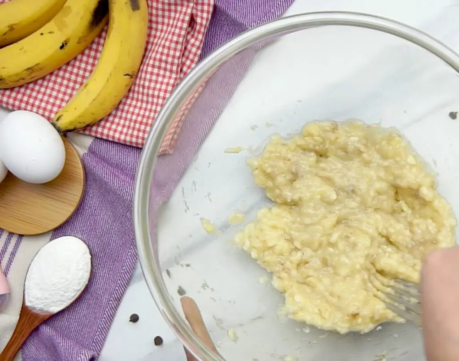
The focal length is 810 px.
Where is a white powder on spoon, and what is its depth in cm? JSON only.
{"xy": [57, 274], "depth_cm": 61.8}
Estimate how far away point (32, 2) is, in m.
0.630
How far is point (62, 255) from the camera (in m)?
0.624
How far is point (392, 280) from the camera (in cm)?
53.5
